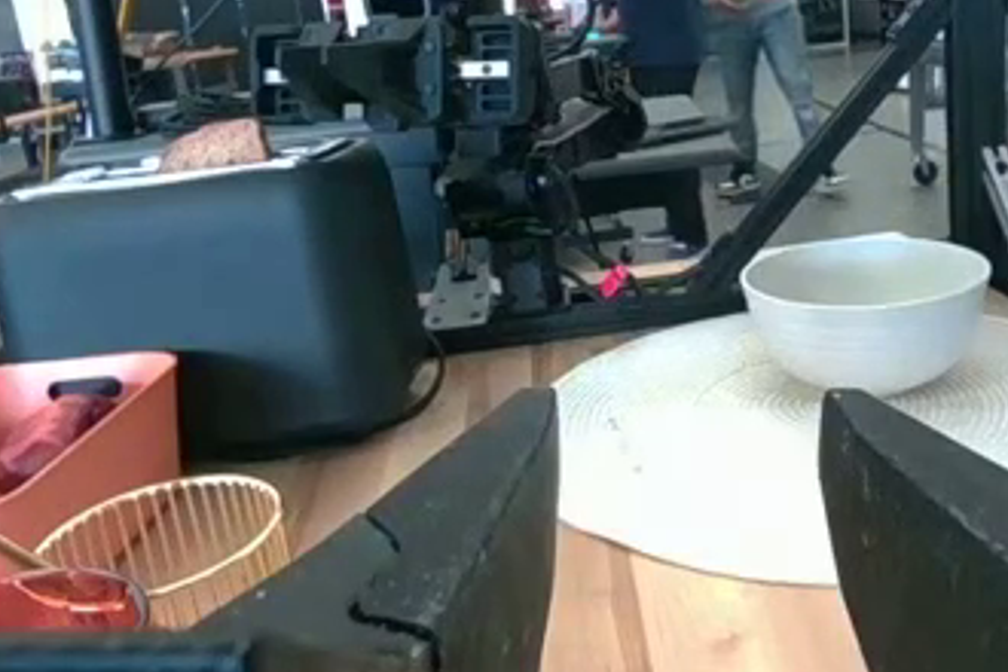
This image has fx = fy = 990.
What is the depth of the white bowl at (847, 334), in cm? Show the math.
Actual span ≈ 12.9 cm
Edge pixels: (752, 316), (982, 316)
Span in the image = 982 - 752 = 230 px
Distance = focal length * actual span / span in the image = 990 * 12.9 / 230 = 55.5 cm
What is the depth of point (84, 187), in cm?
59.9
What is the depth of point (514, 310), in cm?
79.1
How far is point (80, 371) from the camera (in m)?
0.59
